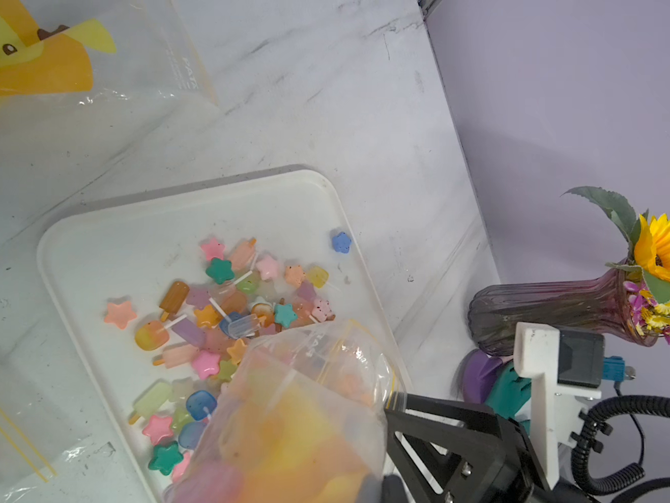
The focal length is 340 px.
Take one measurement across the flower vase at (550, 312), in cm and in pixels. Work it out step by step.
Physical span ~ 21.0 cm
Endpoints: (468, 318), (630, 307)
Span in the image = sqrt((630 - 468)**2 + (318 - 307)**2) = 162 px
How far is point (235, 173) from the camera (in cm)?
35.1
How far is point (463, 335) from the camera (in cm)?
52.0
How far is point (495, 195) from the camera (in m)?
0.633
